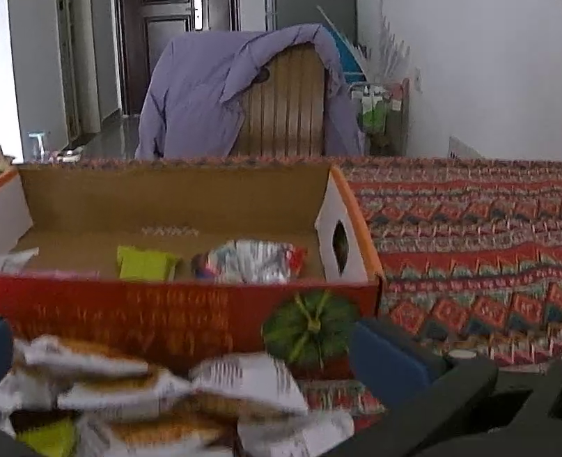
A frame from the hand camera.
Find the depth of the point at [411, 77]. (Unit: cm)
201.1
Find the depth of the point at [153, 351]. (Unit: cm)
30.5
Find the depth of the point at [467, 399]. (Unit: cm)
7.8
Find the depth of the point at [287, 441]. (Unit: cm)
24.5
